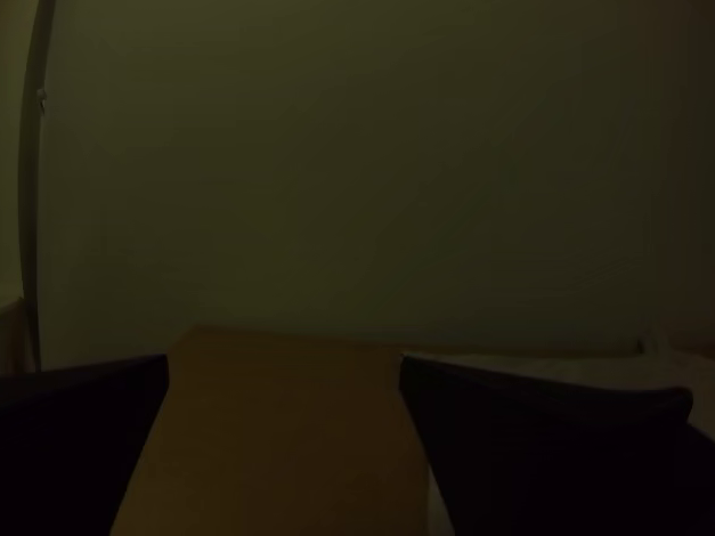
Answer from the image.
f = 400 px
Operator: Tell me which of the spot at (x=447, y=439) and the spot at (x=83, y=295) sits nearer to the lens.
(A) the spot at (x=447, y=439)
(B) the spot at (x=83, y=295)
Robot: A
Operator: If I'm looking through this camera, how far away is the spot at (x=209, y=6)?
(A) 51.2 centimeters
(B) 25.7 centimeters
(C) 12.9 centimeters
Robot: A
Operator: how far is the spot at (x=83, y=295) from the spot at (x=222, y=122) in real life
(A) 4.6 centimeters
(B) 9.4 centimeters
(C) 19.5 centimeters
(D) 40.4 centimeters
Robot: D
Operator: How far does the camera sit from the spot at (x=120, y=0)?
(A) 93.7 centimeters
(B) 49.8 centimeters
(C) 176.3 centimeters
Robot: B
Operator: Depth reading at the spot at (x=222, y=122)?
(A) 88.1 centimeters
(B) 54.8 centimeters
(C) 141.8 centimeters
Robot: B
